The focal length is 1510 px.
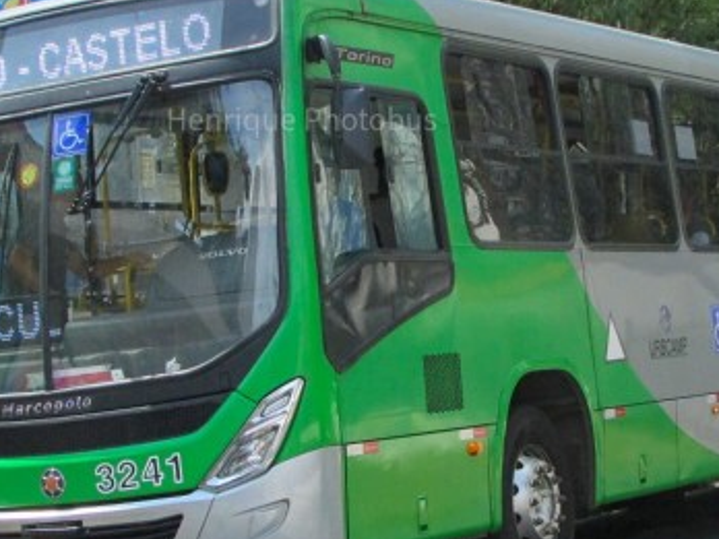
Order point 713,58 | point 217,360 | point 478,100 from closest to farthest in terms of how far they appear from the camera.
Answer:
point 217,360 → point 478,100 → point 713,58

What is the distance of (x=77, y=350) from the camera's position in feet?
24.3

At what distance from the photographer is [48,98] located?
7.72 m

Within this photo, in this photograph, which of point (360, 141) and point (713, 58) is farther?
point (713, 58)

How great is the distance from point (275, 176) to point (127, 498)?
169 cm

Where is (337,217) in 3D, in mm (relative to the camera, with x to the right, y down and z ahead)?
(-107, -255, 7438)

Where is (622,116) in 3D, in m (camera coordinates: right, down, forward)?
(1.74, -1.01, 9.92)

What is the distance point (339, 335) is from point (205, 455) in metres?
0.87

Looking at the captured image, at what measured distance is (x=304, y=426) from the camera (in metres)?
7.03

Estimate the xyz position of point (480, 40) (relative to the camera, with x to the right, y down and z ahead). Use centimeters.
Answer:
(70, -133, 873)

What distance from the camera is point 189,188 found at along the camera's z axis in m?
7.32

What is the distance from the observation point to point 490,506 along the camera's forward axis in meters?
8.16

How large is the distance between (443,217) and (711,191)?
3.39 metres

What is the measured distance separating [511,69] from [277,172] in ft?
7.54

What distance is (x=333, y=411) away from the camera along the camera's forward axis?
720cm

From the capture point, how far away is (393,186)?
25.8ft

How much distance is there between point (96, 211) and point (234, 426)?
1.33m

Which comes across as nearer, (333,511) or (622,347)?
(333,511)

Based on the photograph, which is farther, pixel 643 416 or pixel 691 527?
pixel 691 527

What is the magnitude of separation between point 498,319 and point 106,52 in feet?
8.53

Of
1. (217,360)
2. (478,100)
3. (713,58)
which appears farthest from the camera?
(713,58)

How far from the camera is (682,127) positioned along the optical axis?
10.6 m

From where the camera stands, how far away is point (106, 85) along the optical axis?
759 centimetres
